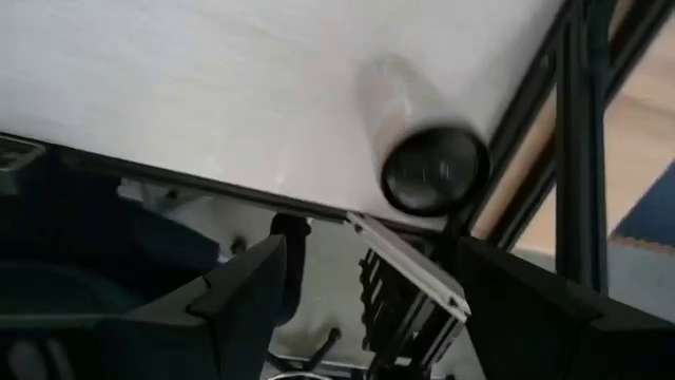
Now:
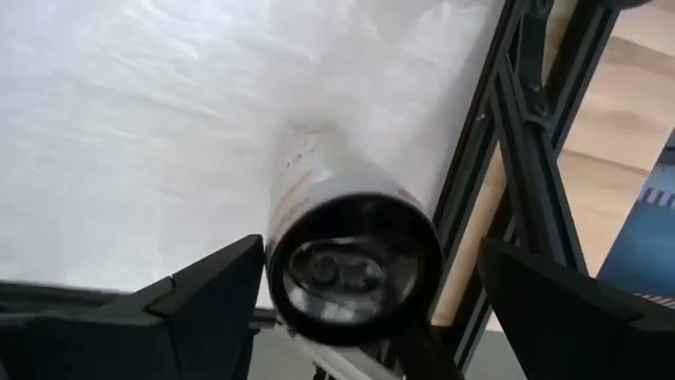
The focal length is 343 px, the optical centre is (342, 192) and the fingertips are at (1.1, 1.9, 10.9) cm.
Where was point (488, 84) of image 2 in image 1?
[558, 30]
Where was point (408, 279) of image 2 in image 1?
[465, 181]
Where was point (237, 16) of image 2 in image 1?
out of view
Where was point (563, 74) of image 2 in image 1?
[632, 27]
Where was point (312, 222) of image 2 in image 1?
[409, 142]
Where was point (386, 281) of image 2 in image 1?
[450, 182]
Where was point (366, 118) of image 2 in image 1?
[437, 57]
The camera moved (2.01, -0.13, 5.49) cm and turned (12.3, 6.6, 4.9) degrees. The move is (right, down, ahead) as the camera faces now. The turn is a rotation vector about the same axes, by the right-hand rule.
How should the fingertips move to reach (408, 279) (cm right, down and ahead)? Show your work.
In image 1: (465, 181)
Lens distortion: small
Without the rotation = (465, 181) rotated by (-12.3, -6.6, -4.9) degrees = (425, 246)
Disparity in y = 246 - 279 = -33 px
Pixels from centre = 246 - 192 = 54 px
Depth = (focal length × move down - pixels from centre × move ahead) / disparity = (343 × (-0.13) - 54 × 5.49) / (-33) = (-44.59 - 296.46) / (-33) = -341.05 / (-33) = 10.3 cm
Right of the camera = (x - centre x) × depth / focal length = (408 - 342) × 10.3 / 343 = 2.0 cm
Down from the camera = (y - centre y) × depth / focal length = (279 - 192) × 10.3 / 343 = 2.6 cm
Offset = (right, down, depth) - fingertips = (2.0, 2.6, 10.3) - (1.1, 1.9, 10.9) = (0.9, 0.7, -0.6) cm
Would the fingertips close on that exact spot? yes
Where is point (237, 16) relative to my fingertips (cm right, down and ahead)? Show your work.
In image 1: out of view, so can't triangulate
Depth by eye ≈ 20.6 cm
Right of the camera ≈ -6.4 cm
Down from the camera ≈ -10.7 cm
Offset = (right, down, depth) - fingertips = (-6.4, -10.7, 20.6) - (1.1, 1.9, 10.9) = (-7.5, -12.6, 9.7) cm
Would the fingertips close on that exact spot? no
